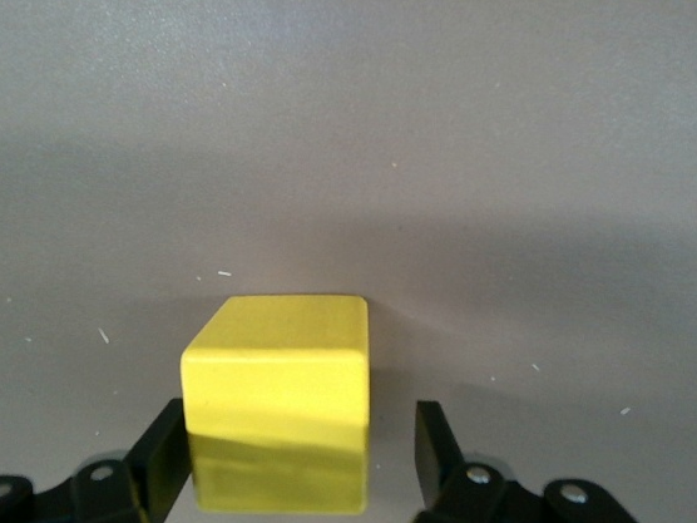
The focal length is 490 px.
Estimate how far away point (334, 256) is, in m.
0.17
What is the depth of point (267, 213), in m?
0.17
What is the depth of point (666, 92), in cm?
14.9
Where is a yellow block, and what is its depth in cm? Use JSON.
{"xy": [276, 371], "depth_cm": 12.6}
